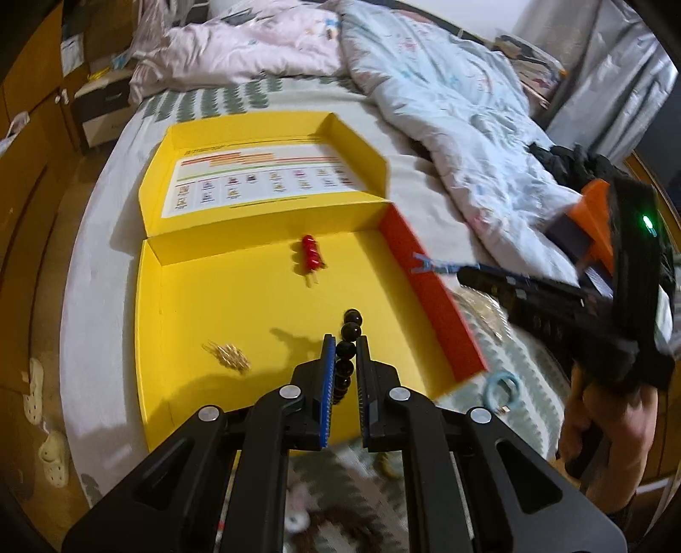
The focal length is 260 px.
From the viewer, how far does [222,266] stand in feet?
1.01

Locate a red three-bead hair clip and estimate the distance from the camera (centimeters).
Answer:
(311,253), 32.3 centimeters

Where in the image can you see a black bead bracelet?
(347, 349)

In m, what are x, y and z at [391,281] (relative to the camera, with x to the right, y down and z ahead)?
(0.066, 0.005, 0.344)

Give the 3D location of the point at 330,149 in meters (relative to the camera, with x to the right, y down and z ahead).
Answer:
(-0.022, -0.237, 0.445)

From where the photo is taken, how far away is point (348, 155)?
0.43 m

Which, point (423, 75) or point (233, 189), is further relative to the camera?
point (423, 75)

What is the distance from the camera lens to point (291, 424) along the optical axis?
0.07m

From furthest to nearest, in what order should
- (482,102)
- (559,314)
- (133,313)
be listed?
(482,102) > (133,313) > (559,314)

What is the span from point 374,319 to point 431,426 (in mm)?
250

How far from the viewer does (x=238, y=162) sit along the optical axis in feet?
1.21

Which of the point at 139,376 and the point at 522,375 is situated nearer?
the point at 139,376

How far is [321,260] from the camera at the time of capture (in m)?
0.33

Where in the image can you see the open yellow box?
[238,306]

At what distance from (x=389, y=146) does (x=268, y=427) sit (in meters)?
0.59

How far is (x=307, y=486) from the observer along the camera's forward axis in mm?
206

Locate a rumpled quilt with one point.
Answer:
[447, 111]

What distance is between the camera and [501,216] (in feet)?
1.35

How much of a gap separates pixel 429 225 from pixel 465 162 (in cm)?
18.0

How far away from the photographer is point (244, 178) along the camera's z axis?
0.34 metres

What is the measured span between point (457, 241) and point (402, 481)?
377mm

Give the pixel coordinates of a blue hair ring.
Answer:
(502, 389)
